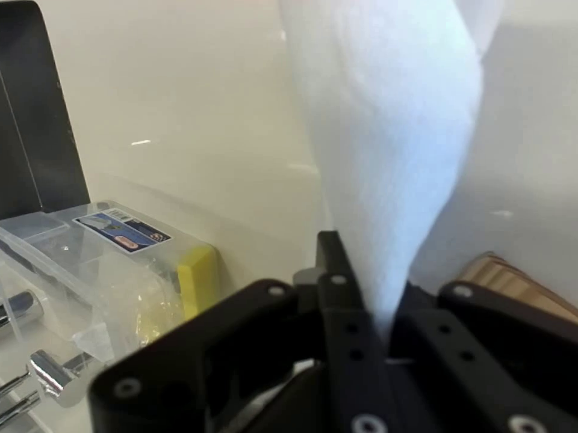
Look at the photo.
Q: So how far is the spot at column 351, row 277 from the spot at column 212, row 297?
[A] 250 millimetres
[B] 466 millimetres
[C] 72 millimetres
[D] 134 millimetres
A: [A]
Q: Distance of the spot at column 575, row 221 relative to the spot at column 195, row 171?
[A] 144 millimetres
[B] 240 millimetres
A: [B]
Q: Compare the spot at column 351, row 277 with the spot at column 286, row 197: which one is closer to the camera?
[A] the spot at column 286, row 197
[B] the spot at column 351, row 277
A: [B]
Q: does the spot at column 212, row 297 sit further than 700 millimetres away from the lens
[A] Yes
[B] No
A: [B]
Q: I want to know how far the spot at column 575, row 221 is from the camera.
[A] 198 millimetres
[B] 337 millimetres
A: [A]
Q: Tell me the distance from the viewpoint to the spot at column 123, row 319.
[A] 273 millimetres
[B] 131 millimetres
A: [A]
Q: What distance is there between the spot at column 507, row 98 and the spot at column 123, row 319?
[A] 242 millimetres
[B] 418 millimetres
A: [A]
